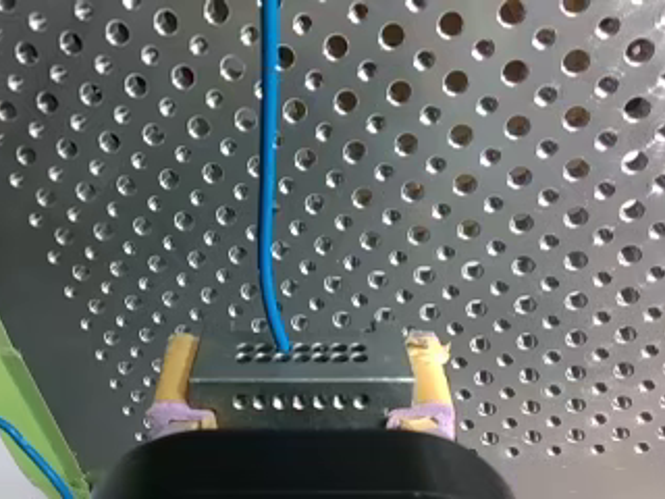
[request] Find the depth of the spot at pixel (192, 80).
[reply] ~24.4 cm
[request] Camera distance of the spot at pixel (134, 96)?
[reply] ~24.6 cm
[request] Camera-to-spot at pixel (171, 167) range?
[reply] ~26.0 cm
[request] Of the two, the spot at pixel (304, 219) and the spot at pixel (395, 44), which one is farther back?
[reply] the spot at pixel (304, 219)
